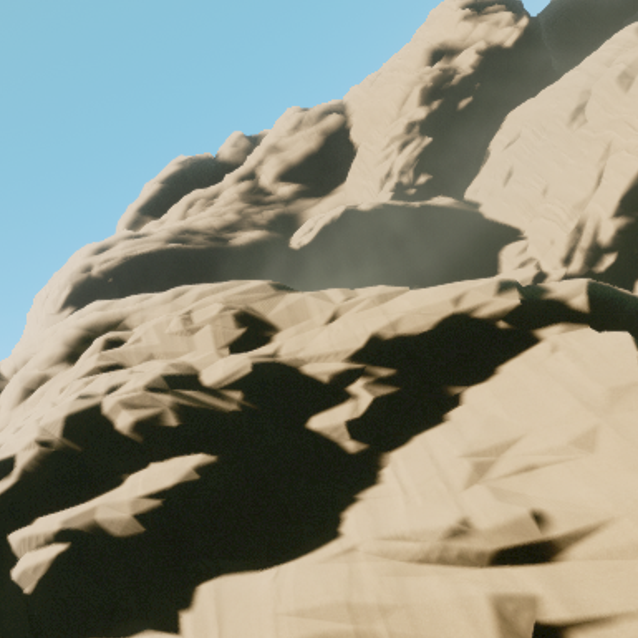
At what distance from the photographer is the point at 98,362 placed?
18184 millimetres

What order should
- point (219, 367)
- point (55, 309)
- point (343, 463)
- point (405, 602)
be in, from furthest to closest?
point (55, 309)
point (219, 367)
point (343, 463)
point (405, 602)

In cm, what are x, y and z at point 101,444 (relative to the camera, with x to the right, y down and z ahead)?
(-565, 327, 1286)

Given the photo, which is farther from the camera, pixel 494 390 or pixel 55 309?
pixel 55 309

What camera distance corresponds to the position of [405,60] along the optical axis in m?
82.5

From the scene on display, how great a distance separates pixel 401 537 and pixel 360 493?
6.56 feet

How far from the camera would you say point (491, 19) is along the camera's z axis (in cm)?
7980

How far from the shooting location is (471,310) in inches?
568

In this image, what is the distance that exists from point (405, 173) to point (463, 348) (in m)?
59.4

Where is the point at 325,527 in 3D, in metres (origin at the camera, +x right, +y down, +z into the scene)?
(0.13, 4.25, 10.34)

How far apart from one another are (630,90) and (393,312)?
51.8m

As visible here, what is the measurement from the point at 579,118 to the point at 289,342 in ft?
177

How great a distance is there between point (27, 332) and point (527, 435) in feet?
252

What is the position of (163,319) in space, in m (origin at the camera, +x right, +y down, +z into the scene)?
(-5.74, 0.05, 19.04)

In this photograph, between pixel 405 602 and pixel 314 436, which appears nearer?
pixel 405 602

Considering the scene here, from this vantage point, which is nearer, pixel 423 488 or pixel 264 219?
pixel 423 488

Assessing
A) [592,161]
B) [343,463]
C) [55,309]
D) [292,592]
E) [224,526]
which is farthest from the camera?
[55,309]

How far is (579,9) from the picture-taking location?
291 feet

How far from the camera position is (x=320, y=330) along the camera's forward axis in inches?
639

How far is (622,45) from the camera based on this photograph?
199 ft

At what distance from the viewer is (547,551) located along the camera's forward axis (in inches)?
327

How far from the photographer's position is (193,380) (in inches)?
597

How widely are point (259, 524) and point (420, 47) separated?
83.2 m
